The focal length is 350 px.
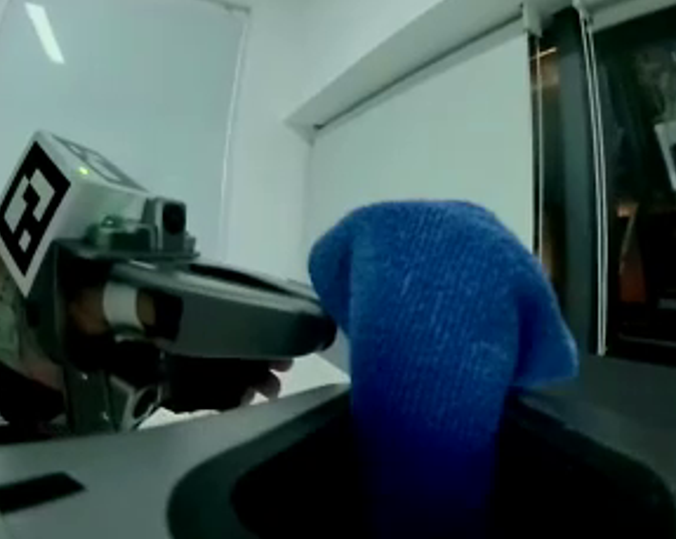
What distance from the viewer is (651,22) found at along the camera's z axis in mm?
445

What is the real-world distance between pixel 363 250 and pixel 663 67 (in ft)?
3.224

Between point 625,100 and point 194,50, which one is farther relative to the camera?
point 194,50

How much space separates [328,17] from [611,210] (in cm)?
138.5

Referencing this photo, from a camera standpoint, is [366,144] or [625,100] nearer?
[625,100]

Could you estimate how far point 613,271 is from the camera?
0.584 meters

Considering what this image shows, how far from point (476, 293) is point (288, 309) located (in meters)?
0.101

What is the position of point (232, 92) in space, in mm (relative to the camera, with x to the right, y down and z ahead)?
(-545, -828, 1611)

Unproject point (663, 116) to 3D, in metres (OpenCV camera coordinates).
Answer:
(0.782, -0.360, 0.576)

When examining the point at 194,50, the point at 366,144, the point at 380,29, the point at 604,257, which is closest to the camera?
the point at 604,257

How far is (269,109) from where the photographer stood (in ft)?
5.516

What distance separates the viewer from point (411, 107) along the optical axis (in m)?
1.056

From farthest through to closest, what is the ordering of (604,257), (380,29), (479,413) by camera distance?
1. (380,29)
2. (604,257)
3. (479,413)

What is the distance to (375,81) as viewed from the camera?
1176 millimetres

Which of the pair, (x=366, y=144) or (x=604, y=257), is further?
(x=366, y=144)

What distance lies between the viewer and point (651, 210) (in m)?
0.635

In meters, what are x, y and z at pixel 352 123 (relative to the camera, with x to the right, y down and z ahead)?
(0.042, -0.602, 1.401)

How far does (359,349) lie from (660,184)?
3.097 ft

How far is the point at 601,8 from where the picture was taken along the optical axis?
0.500 metres

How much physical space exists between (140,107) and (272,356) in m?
1.746

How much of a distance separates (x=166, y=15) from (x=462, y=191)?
164.5cm

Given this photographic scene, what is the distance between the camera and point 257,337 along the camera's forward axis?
162 millimetres

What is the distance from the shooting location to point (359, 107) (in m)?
1.352
